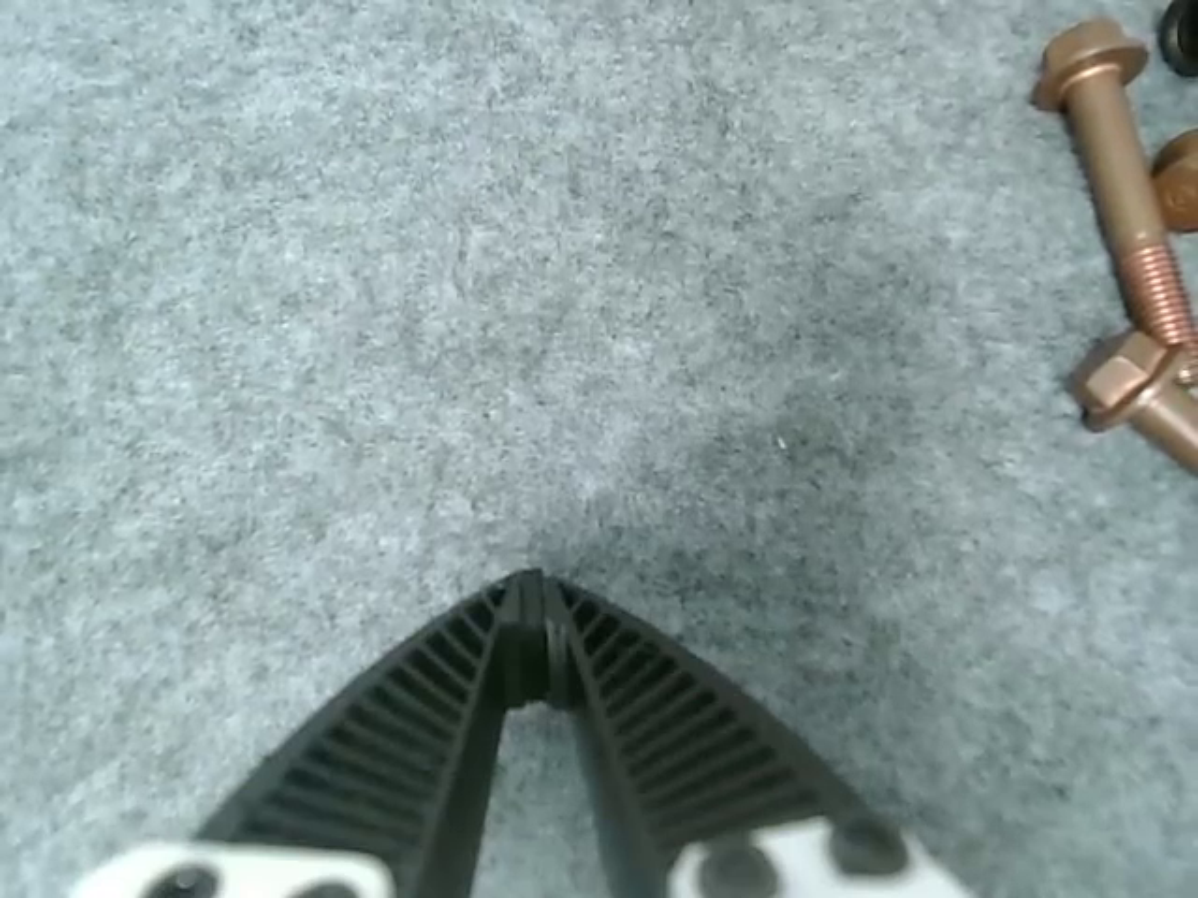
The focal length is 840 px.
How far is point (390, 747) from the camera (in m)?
0.092
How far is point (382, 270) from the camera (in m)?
0.174
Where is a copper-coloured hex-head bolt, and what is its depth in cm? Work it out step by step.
Position in the image: (1125, 382)
Opposite edges: (1134, 427), (1169, 348)
Apparent span = sqrt((1169 - 1134)^2 + (427 - 348)^2) = 86 px
Actual span ≈ 1.5 cm
Depth = focal length * actual span / apparent span = 840 * 1.5 / 86 = 14.7 cm
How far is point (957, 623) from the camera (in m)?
0.150
